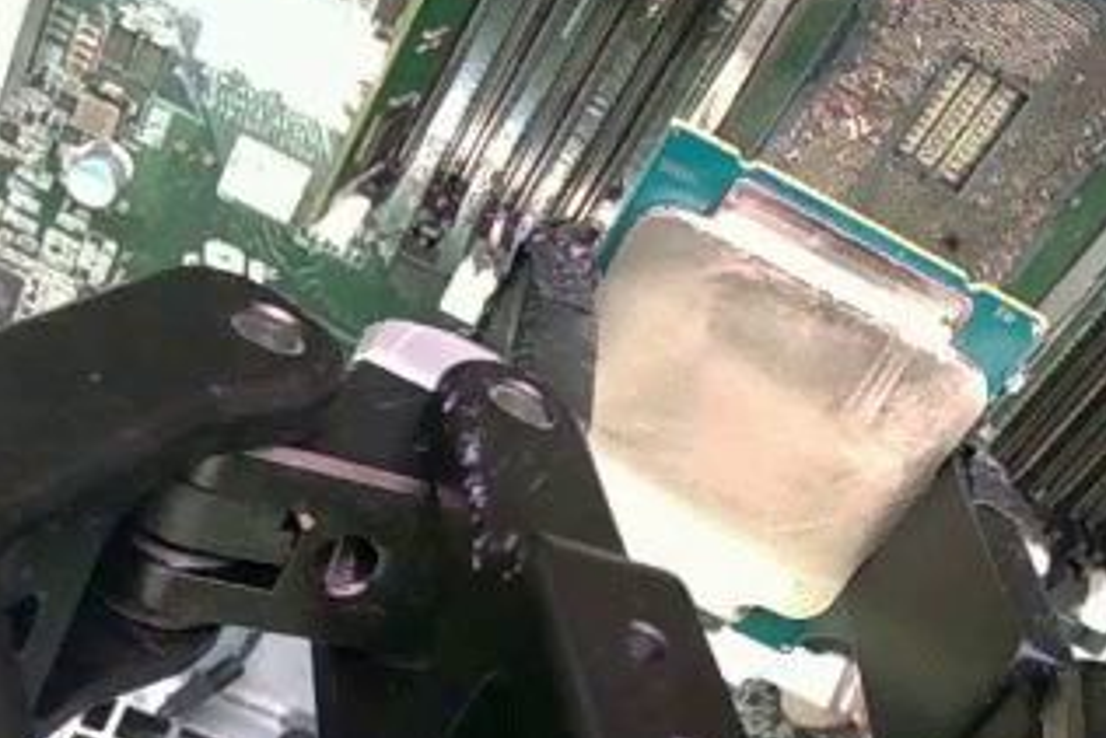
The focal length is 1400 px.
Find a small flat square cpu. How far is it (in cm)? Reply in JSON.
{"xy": [771, 386], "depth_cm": 14.3}
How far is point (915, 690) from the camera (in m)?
0.137
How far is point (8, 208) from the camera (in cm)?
24.0
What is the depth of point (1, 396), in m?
0.084
